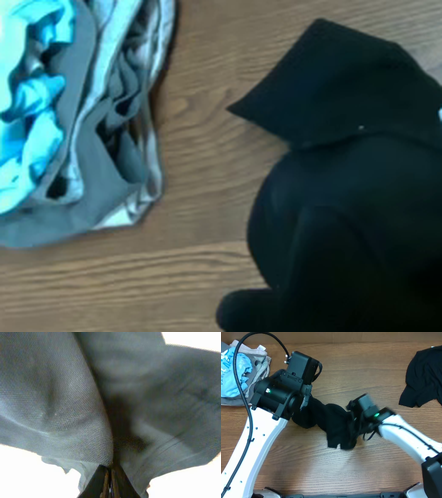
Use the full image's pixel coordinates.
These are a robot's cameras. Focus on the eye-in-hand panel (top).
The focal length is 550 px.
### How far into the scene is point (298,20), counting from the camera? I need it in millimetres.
431mm.

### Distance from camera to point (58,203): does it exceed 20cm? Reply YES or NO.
YES

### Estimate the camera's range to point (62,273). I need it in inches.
Estimated at 19.5in.

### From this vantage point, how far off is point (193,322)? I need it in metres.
Its depth is about 0.435m.

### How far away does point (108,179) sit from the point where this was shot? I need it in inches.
It's about 15.6in away.

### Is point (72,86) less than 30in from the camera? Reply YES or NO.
YES

